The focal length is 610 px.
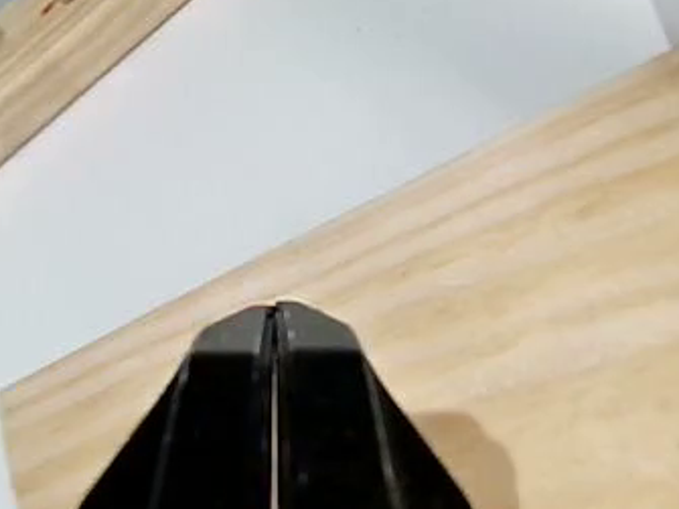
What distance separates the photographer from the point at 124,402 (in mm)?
137

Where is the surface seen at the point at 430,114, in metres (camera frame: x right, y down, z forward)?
(0.027, -0.042, 0.190)

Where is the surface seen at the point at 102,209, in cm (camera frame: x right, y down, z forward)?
(-7.6, -1.4, 19.2)

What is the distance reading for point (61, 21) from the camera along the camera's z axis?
216mm

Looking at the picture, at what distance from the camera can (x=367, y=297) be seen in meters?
0.136

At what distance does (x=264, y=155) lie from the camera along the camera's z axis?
19.2cm

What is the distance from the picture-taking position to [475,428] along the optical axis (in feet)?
0.391

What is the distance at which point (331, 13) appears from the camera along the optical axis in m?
0.221

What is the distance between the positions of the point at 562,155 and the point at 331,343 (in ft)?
0.276

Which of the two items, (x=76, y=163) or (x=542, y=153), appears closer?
(x=542, y=153)

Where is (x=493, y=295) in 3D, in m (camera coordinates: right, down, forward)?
(0.031, 0.009, 0.131)

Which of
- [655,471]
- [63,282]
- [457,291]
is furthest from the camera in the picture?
[63,282]

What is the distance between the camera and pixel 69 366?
14.8 cm

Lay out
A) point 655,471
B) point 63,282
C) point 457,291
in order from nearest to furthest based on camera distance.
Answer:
point 655,471
point 457,291
point 63,282

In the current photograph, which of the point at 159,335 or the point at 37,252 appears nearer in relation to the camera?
the point at 159,335

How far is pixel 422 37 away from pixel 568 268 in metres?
0.109

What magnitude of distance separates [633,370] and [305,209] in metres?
0.094

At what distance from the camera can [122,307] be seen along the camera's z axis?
17.1cm

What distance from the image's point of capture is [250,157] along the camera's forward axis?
19.3 cm

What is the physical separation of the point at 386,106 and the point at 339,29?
1.61 inches

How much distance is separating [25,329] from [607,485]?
0.152 metres

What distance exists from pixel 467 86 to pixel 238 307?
10.2cm

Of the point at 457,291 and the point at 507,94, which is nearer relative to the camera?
the point at 457,291
